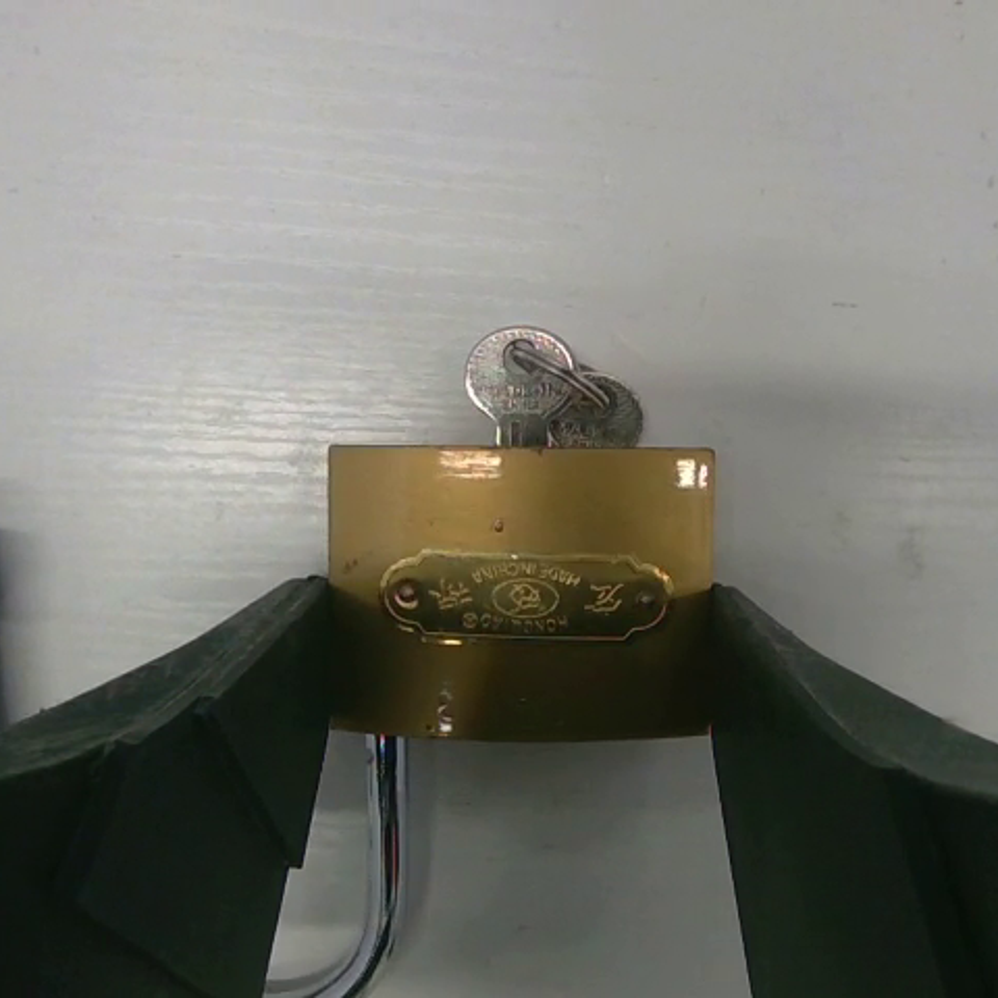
The remaining forward travel before the fingers are even with the silver key at pixel (522, 400) is three centimetres.
The range from the camera to the brass padlock is thirteen centimetres.
